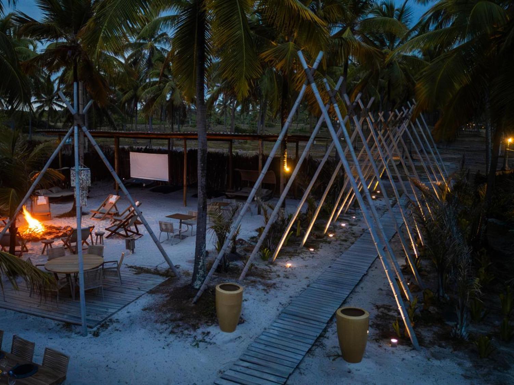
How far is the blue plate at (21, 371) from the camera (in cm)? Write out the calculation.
Edge pixels: (8, 373), (38, 367)
Physical size ≈ 31.9 cm
Size in the image = √((38 − 8)² + (373 − 367)²) = 31 px
Focal length ≈ 420 px
Distance from the camera = focal length × physical size ÷ size in the image = 420 × 31.9 ÷ 31 = 432.2 cm
